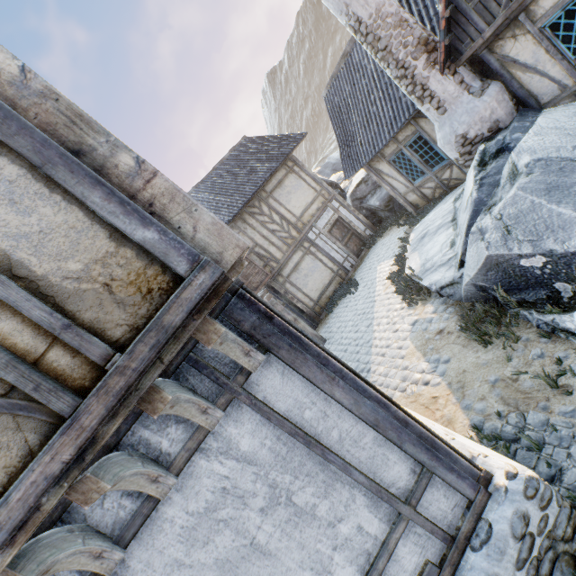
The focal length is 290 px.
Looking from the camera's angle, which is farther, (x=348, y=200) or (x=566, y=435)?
(x=348, y=200)

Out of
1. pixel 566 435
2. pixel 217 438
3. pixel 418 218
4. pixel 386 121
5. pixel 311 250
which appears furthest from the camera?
pixel 311 250

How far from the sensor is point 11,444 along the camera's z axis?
134 cm

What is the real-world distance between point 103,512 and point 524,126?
9.02 meters

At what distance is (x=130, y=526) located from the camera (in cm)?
190

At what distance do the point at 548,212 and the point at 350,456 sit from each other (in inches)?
161

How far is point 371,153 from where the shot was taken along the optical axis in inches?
398

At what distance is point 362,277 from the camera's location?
12.3 meters

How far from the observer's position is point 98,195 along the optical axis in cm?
148

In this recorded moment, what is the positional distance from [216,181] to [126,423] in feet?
47.1

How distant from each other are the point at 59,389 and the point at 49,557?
101 cm

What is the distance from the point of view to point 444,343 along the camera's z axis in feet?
18.9

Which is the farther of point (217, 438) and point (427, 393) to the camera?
point (427, 393)

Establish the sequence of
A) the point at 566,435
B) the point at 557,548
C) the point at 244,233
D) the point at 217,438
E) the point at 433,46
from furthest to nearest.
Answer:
the point at 244,233 > the point at 433,46 > the point at 566,435 > the point at 557,548 > the point at 217,438

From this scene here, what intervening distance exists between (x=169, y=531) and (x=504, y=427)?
4122mm

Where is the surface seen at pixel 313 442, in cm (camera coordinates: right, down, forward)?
(20, 120, 224)

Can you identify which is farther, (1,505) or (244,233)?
(244,233)

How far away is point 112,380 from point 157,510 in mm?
1212

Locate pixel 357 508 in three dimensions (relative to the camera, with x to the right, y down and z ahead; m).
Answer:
(0.56, 1.78, 2.31)

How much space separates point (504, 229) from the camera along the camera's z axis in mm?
4438

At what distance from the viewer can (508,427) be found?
12.4ft

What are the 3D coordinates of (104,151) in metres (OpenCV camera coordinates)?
(-1.03, -0.77, 1.63)

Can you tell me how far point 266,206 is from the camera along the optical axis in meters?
13.2
